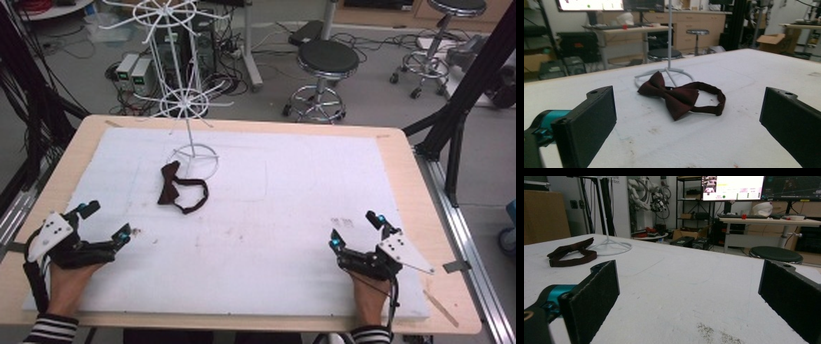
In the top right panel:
**Question:** Camera-to-surface at column 548, row 25 range in feet?
**Answer:** 8ft

**Question:** Looking at this photo, what's the depth of the surface at column 688, row 35 in feet?
**Answer:** 11ft

**Question:** Does the surface at column 540, row 41 fall at a range of less than 18ft from the camera? Reply YES or NO.
**Answer:** YES

**Question:** In terms of distance to the camera, which is greater: the surface at column 659, row 37 or the surface at column 680, row 65?
**Answer:** The surface at column 659, row 37

**Question:** Figure out whether the surface at column 748, row 150 or the surface at column 569, row 102 is nearer the camera.
**Answer:** The surface at column 748, row 150

**Question:** dist the surface at column 659, row 37 to the surface at column 569, row 102 in feet?
**Answer:** 10ft

**Question:** Distance from the surface at column 540, row 41 to the surface at column 680, row 65 in feet?
**Answer:** 9ft

